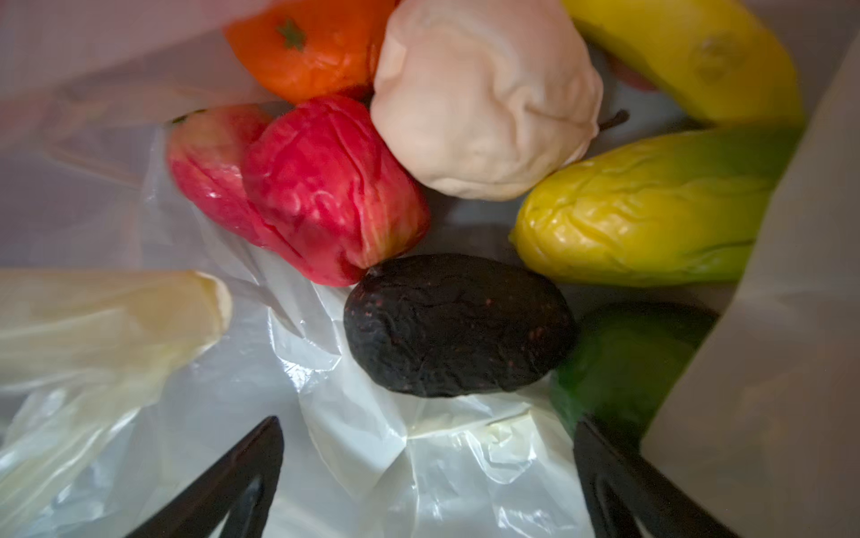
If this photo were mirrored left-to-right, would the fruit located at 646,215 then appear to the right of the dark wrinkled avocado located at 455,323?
no
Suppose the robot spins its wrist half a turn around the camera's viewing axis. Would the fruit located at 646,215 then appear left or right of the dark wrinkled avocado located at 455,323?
left
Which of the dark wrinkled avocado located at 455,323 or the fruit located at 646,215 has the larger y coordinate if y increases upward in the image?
the fruit
